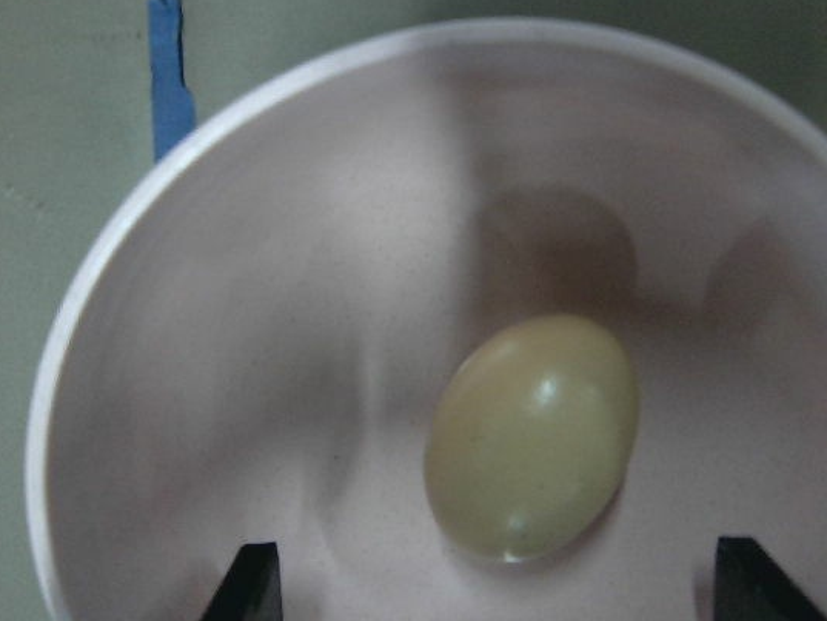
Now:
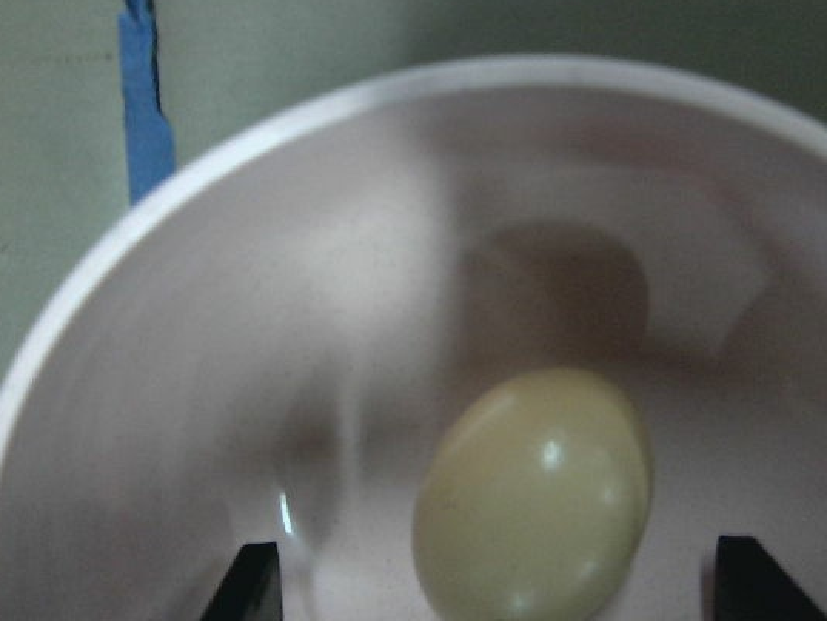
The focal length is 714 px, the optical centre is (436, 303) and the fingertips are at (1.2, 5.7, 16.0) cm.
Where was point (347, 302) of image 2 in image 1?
[365, 257]
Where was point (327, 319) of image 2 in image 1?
[344, 273]
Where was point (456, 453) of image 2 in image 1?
[463, 394]
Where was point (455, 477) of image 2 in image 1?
[462, 415]
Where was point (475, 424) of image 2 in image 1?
[480, 367]
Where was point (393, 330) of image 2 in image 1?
[406, 286]
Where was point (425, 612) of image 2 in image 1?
[433, 535]
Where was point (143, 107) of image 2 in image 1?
[169, 80]
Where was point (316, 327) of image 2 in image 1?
[334, 280]
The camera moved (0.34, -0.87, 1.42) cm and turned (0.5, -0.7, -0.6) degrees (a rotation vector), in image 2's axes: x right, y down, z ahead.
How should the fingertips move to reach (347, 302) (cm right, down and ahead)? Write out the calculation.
Same point in image 1: (365, 257)
Lens distortion: small
Without the rotation = (365, 257) rotated by (-0.5, 0.7, 0.6) degrees = (374, 263)
Disparity in y = 263 - 302 = -39 px
Pixels from centre = 263 - 303 = -40 px
Depth = (focal length · move down - pixels from centre · move ahead) / disparity = (714 · (-0.87) - (-40) · 1.42) / (-39) = (-621.18 - (-56.8)) / (-39) = -564.38 / (-39) = 14.5 cm
Right of the camera = (x - centre x) · depth / focal length = (347 - 436) · 14.5 / 714 = -1.8 cm
Down from the camera = (y - centre y) · depth / focal length = (302 - 303) · 14.5 / 714 = 0.0 cm
Offset = (right, down, depth) - fingertips = (-1.8, 0.0, 14.5) - (1.2, 5.7, 16.0) = (-3.0, -5.7, -1.5) cm
Between the fingers? no
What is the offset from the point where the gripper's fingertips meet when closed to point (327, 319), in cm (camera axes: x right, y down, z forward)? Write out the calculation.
Same point in image 1: (344, 273)
Lens distortion: small
Without the rotation = (344, 273) rotated by (-0.5, 0.7, 0.6) degrees = (353, 278)
Disparity in y = 278 - 319 = -41 px
Pixels from centre = 278 - 303 = -25 px
Depth = (focal length · move down - pixels from centre · move ahead) / disparity = (714 · (-0.87) - (-25) · 1.42) / (-41) = (-621.18 - (-35.5)) / (-41) = -585.68 / (-41) = 14.3 cm
Right of the camera = (x - centre x) · depth / focal length = (327 - 436) · 14.3 / 714 = -2.2 cm
Down from the camera = (y - centre y) · depth / focal length = (319 - 303) · 14.3 / 714 = 0.3 cm
Offset = (right, down, depth) - fingertips = (-2.2, 0.3, 14.3) - (1.2, 5.7, 16.0) = (-3.4, -5.4, -1.7) cm
Between the fingers? no
